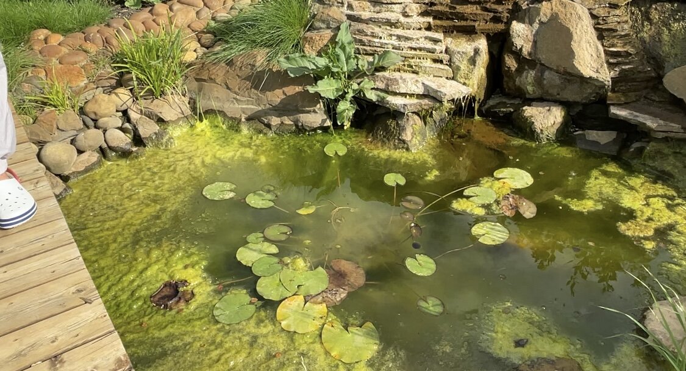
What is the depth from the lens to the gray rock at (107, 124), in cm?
332.2
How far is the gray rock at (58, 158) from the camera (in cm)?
301.4
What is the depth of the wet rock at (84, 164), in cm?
311.9
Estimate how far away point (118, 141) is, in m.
3.246
